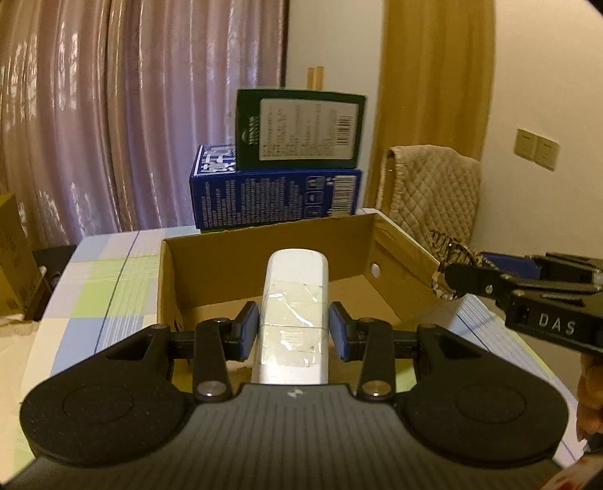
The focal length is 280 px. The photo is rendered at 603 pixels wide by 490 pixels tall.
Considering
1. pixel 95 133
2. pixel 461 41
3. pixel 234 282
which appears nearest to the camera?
pixel 234 282

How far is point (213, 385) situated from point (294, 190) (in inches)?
15.74

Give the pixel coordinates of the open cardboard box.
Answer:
(264, 260)

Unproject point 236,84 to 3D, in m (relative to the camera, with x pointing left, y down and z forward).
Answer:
(0.275, -0.730, 1.167)

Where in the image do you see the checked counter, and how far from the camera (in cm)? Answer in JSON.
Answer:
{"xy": [106, 287], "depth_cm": 42.9}

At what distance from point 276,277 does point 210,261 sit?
0.244 meters

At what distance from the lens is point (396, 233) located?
0.404 meters

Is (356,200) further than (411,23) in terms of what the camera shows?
No

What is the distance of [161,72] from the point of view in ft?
3.462

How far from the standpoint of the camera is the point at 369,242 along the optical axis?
1.553ft

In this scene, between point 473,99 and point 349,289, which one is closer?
point 349,289

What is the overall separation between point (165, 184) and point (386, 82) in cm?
114.8

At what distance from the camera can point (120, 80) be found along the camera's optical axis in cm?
93.4

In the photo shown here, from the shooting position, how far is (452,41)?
0.576 meters

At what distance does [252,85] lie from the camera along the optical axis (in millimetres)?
1248

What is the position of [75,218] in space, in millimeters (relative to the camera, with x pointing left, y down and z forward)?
(1213, -117, 1211)

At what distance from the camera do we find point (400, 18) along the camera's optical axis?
1.678 ft

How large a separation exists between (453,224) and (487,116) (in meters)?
0.423

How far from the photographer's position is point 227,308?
41.7cm

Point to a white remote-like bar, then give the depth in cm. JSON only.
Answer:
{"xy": [296, 302], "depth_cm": 14.9}
